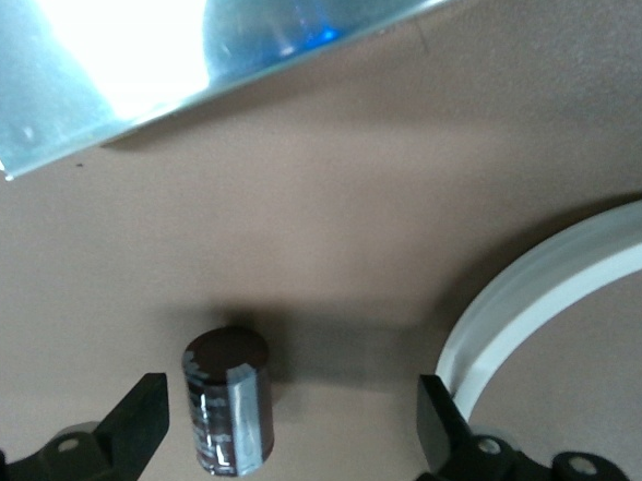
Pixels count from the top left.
depth reading for the metal plate @ <185, 49> (centimetres): 8.5
point <514, 146> z-depth (centimetres): 12.3
lens-to-point <296, 48> distance (centimetres): 8.3
